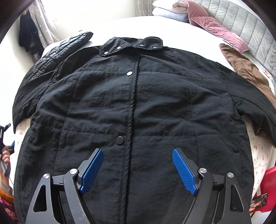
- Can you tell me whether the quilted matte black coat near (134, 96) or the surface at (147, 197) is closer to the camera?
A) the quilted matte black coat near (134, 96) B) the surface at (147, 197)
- B
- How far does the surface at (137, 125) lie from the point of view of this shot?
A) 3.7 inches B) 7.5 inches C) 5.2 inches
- B
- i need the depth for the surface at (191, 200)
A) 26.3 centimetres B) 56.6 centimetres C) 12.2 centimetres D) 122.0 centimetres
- C
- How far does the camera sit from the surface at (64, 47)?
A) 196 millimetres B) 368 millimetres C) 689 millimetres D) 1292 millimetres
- B
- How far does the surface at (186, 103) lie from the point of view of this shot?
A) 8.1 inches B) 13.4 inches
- A
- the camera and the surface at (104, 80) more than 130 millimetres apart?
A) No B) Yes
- B
